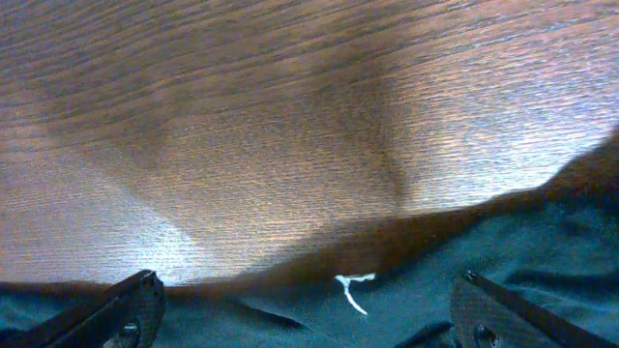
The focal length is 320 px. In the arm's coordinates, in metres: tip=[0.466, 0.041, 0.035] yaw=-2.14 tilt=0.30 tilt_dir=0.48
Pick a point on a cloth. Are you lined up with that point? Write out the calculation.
Cloth: at (543, 250)
Going straight down, the gripper lands at: (333, 228)
Gap right in the image ≈ 0.074 m
Gap up in the image ≈ 0.006 m (measured in the arm's xy plane; from this camera angle, the point appears below the landing spot)
Image right, in the arm's axes = (cos(yaw), sin(yaw)) = (cos(-2.14), sin(-2.14)) = (-0.539, -0.842)
Image up, in the arm's axes = (-sin(yaw), cos(yaw)) = (0.842, -0.539)
Move = gap right * image right + gap up * image up = 0.074 * (-0.539, -0.842) + 0.006 * (0.842, -0.539) = (-0.035, -0.066) m
Goal = tip + move = (0.466, 0.041) + (-0.035, -0.066) = (0.431, -0.025) m
Length of the move = sqrt((-0.035)^2 + (-0.066)^2) = 0.075 m
Lined up (within 0.02 m)? 0.075 >= 0.02, so no
